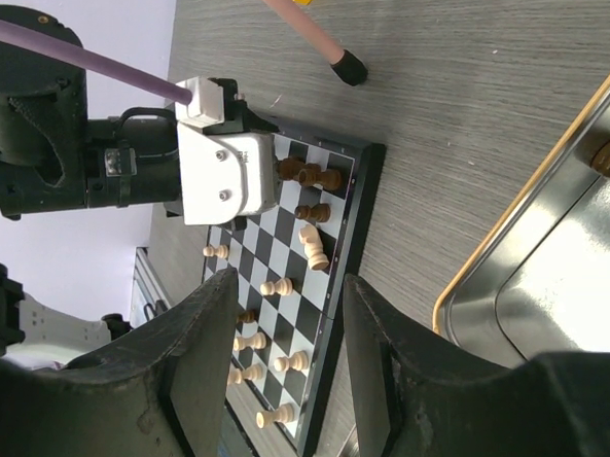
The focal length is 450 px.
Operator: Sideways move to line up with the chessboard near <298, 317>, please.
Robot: 0.004m to the right
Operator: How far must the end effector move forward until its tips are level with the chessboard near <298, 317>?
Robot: ~0.111m
